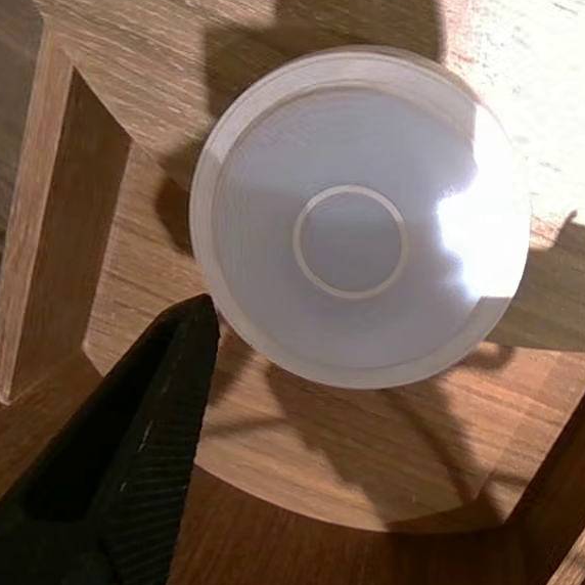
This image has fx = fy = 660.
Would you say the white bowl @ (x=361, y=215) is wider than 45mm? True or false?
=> true
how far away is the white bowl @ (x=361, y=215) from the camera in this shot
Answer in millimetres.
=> around 145mm
